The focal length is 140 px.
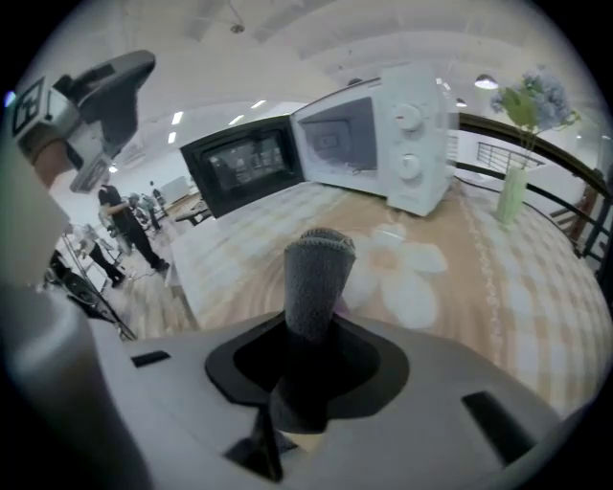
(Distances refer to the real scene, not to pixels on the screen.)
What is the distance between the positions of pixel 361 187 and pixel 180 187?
6.713 feet

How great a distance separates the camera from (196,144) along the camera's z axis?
290 millimetres

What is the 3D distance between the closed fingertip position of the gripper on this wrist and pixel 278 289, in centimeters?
7.5

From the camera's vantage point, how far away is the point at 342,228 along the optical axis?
252 millimetres

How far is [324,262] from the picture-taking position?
7.3cm

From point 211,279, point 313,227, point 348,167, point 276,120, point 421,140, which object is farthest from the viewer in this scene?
point 348,167

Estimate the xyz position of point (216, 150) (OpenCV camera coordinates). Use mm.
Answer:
(-256, -253, 330)

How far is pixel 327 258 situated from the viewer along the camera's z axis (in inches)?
2.89

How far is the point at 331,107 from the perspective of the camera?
0.268 metres

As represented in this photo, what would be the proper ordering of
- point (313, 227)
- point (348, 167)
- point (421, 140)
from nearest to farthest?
point (421, 140)
point (313, 227)
point (348, 167)

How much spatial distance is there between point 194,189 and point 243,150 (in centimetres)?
181.4

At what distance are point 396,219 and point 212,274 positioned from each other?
0.345m

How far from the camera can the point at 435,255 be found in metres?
0.159

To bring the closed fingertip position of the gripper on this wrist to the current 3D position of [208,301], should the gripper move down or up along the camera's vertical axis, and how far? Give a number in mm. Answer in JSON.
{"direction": "down", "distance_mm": 37}

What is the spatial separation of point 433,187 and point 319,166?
1.294 ft

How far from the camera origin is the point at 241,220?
0.372m

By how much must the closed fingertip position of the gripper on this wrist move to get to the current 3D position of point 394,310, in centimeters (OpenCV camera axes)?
(9.5, 1.9, 1.7)

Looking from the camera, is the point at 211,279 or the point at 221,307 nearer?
the point at 221,307

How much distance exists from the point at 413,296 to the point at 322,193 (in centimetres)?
34.6

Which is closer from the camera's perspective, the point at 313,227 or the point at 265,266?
the point at 265,266

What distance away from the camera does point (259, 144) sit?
1.263ft

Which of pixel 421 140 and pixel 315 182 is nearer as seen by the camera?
pixel 421 140

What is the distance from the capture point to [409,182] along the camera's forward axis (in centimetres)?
20.0

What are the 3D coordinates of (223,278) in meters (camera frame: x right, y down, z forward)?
(-0.134, 0.062, 0.209)

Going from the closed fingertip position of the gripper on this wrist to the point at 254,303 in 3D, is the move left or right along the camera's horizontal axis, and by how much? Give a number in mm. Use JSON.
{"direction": "left", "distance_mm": 58}

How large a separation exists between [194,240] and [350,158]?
643 millimetres

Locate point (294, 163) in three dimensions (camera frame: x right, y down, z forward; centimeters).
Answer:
(-4.3, -26.6, 46.3)
